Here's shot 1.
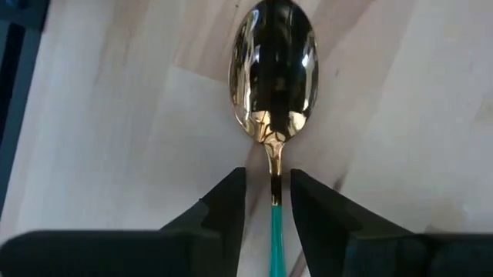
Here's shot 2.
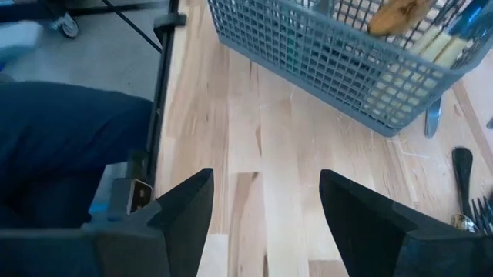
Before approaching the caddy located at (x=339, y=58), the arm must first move nine centimetres right and four centimetres up.
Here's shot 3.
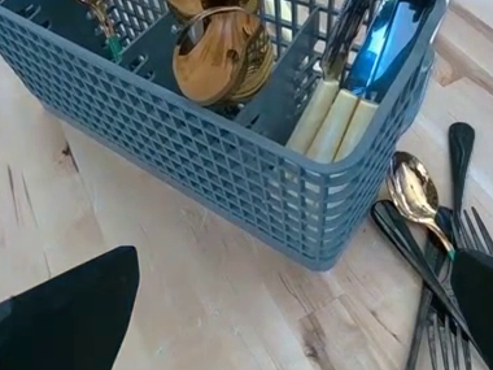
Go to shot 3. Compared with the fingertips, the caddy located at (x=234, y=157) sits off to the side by two centimetres left.
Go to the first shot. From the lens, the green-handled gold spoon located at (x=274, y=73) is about nine centimetres away.
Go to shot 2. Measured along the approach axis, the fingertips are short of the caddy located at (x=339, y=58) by eighteen centimetres.
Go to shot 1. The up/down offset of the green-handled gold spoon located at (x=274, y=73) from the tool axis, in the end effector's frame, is five centimetres up.
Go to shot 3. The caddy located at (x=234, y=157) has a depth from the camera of twenty-one centimetres.
